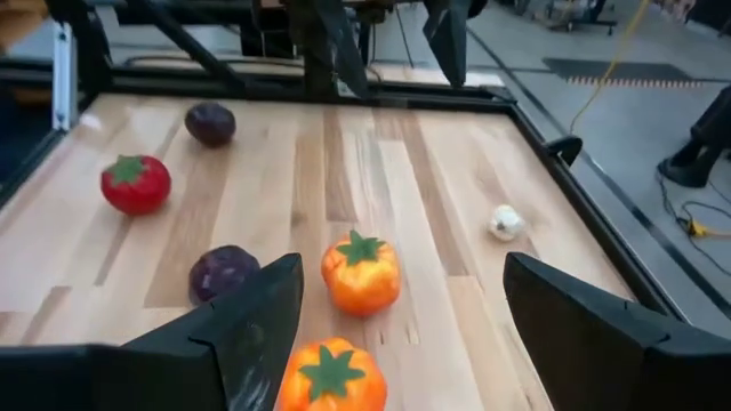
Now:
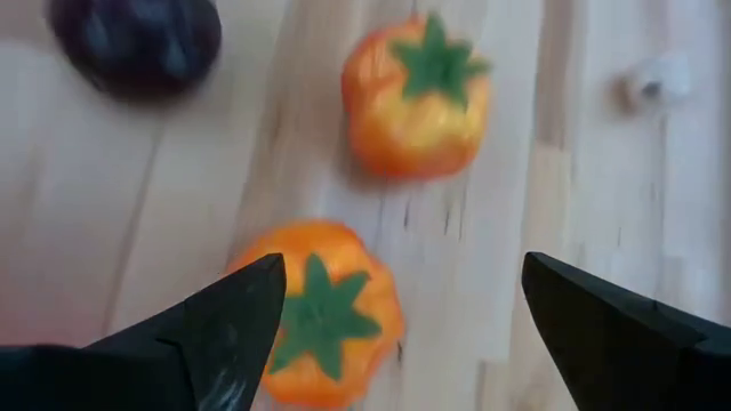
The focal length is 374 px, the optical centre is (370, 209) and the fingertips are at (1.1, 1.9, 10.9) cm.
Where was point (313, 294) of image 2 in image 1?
[325, 364]
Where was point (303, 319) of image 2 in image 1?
[321, 377]
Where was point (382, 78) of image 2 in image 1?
[337, 262]
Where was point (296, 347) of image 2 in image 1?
[320, 389]
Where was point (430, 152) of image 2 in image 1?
[371, 287]
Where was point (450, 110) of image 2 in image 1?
[371, 265]
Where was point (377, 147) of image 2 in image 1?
[345, 294]
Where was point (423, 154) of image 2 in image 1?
[368, 289]
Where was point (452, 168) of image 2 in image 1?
[390, 295]
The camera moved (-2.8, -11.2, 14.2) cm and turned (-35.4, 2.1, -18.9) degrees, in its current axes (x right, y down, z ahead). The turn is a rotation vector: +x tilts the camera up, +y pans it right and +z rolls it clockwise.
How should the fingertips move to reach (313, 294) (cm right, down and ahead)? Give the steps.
In image 1: (325, 364)
Lens distortion: small
With the camera's turn undone = (325, 364) rotated by (35.4, -2.1, 18.9) degrees = (305, 103)
Disparity in y = 103 − 294 = -191 px
Pixels from centre = 103 − 209 = -106 px
Depth = (focal length × move down − pixels from centre × move ahead) ÷ disparity = (374 × (-11.2) − (-106) × 14.2) ÷ (-191) = (-4188.8 − (-1505.2)) ÷ (-191) = -2683.6 ÷ (-191) = 14.1 cm
Right of the camera = (x − centre x) × depth ÷ focal length = (313 − 370) × 14.1 ÷ 374 = -2.1 cm
Down from the camera = (y − centre y) × depth ÷ focal length = (294 − 209) × 14.1 ÷ 374 = 3.2 cm
Offset = (right, down, depth) − fingertips = (-2.1, 3.2, 14.1) − (1.1, 1.9, 10.9) = (-3.2, 1.3, 3.2) cm
Between the fingers? no
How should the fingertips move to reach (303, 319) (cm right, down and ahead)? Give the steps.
In image 1: (321, 377)
Lens distortion: small
With the camera's turn undone = (321, 377) rotated by (35.4, -2.1, 18.9) degrees = (298, 113)
Disparity in y = 113 − 319 = -206 px
Pixels from centre = 113 − 209 = -96 px
Depth = (focal length × move down − pixels from centre × move ahead) ÷ disparity = (374 × (-11.2) − (-96) × 14.2) ÷ (-206) = (-4188.8 − (-1363.2)) ÷ (-206) = -2825.6 ÷ (-206) = 13.7 cm
Right of the camera = (x − centre x) × depth ÷ focal length = (303 − 370) × 13.7 ÷ 374 = -2.5 cm
Down from the camera = (y − centre y) × depth ÷ focal length = (319 − 209) × 13.7 ÷ 374 = 4.0 cm
Offset = (right, down, depth) − fingertips = (-2.5, 4.0, 13.7) − (1.1, 1.9, 10.9) = (-3.6, 2.1, 2.8) cm
Between the fingers? no
